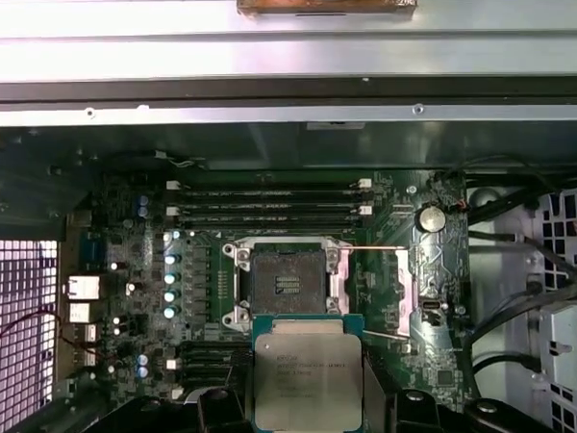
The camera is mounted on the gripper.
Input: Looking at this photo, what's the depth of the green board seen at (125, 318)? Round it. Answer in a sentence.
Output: The depth of the green board seen at (125, 318) is 12 inches.
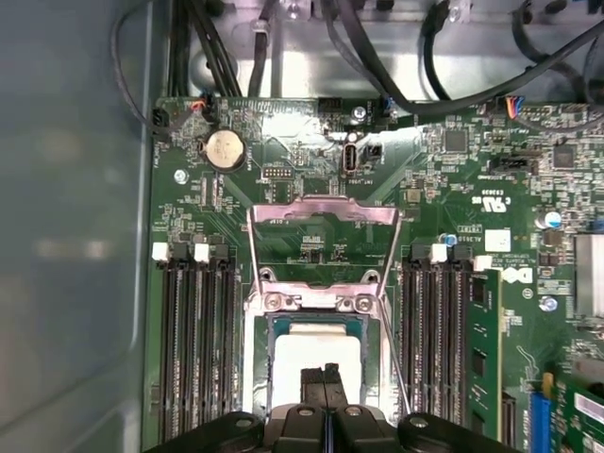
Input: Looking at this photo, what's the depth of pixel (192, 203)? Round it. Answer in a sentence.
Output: The depth of pixel (192, 203) is 8 inches.
